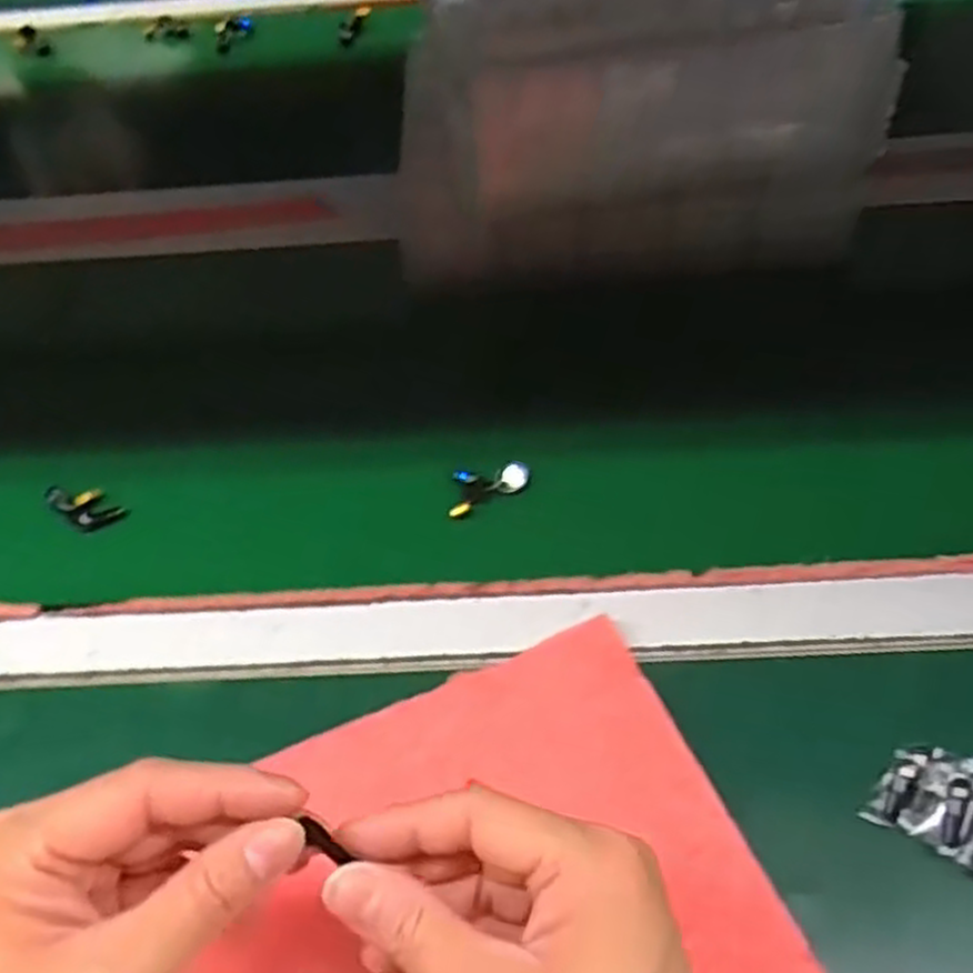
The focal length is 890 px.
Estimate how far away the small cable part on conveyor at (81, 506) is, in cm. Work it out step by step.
Edge pixels: (44, 495), (128, 513)
Real size: about 5.0 cm
Apparent size = sqrt((128 - 44)^2 + (513 - 495)^2) = 86 px
Distance = focal length * real size / apparent size = 890 * 5.0 / 86 = 51.7 cm
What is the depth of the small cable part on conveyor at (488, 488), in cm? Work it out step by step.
Edge pixels: (453, 482), (530, 470)
Real size: about 4.4 cm
Apparent size = sqrt((530 - 453)^2 + (482 - 470)^2) = 78 px
Distance = focal length * real size / apparent size = 890 * 4.4 / 78 = 50.2 cm
